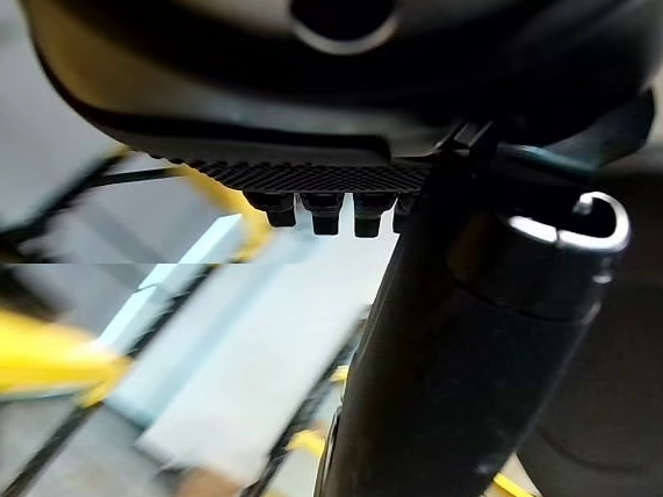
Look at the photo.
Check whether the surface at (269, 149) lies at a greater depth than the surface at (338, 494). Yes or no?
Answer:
no
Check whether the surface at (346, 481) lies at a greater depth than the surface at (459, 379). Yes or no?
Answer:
yes
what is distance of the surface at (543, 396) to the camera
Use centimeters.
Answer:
6.1 cm
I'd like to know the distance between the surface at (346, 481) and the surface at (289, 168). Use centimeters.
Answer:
7.3 cm
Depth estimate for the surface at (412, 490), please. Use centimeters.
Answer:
7.5 cm
